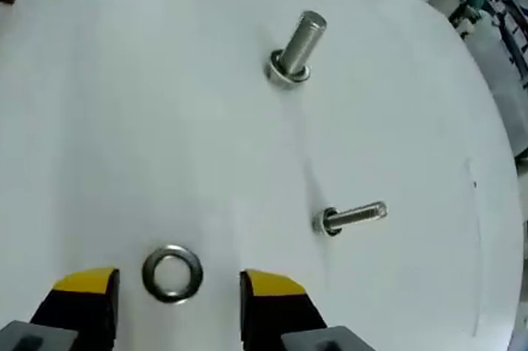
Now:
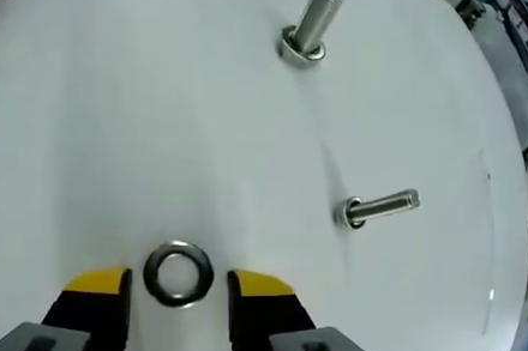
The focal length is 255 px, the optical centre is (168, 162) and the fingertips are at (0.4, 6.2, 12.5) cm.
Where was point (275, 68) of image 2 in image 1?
[262, 89]
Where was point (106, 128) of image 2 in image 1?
[107, 143]
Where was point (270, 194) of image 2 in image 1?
[255, 205]
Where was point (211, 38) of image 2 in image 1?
[204, 60]
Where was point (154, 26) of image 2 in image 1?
[152, 48]
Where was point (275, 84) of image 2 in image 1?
[261, 104]
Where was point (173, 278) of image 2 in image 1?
[168, 278]
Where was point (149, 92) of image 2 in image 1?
[146, 111]
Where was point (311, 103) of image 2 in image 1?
[295, 121]
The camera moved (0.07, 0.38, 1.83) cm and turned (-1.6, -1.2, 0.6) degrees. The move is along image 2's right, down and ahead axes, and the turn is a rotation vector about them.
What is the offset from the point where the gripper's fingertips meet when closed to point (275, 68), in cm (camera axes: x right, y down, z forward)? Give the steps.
Same point in image 1: (262, 89)
Lens distortion: too large to triangulate
Depth by eye ≈ 15.9 cm
Right of the camera ≈ 7.5 cm
Down from the camera ≈ -6.5 cm
From the fingertips = (right, down, depth) − fingertips = (7.5, -6.5, 15.9) − (0.4, 6.2, 12.5) = (7.1, -12.7, 3.4) cm
If I closed now, would that point be between the fingertips? no
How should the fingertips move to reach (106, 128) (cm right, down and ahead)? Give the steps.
Same point in image 1: (107, 143)
Lens distortion: small
Corrected for the turn = (107, 143) rotated by (1.6, 1.2, -0.6) degrees = (112, 137)
Shift in y = 137 − 128 = 9 px, too small to triangulate
Depth by eye ≈ 14.7 cm
Right of the camera = (x − centre x) × depth ÷ focal length = (106 − 168) × 14.7 ÷ 255 = -3.6 cm
Down from the camera = (y − centre y) × depth ÷ focal length = (128 − 162) × 14.7 ÷ 255 = -2.0 cm
From the fingertips = (right, down, depth) − fingertips = (-3.6, -2.0, 14.7) − (0.4, 6.2, 12.5) = (-4.0, -8.2, 2.2) cm
If I closed now, would that point be between the fingertips? no
